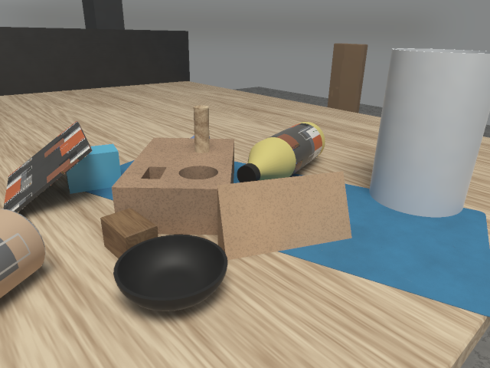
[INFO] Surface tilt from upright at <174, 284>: 90 degrees
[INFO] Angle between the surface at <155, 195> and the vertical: 0 degrees
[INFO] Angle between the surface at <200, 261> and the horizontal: 45 degrees
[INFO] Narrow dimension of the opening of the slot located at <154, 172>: 2.2 centimeters
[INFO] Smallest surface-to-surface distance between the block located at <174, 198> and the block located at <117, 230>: 0.4 centimeters
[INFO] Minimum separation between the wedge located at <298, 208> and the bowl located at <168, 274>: 2.2 centimeters
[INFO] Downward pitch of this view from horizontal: 22 degrees
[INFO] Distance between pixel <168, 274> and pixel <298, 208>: 15.3 centimeters
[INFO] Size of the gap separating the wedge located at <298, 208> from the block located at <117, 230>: 6.3 centimeters
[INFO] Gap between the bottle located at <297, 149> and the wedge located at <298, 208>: 8.8 centimeters
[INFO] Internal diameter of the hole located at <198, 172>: 4.7 centimeters
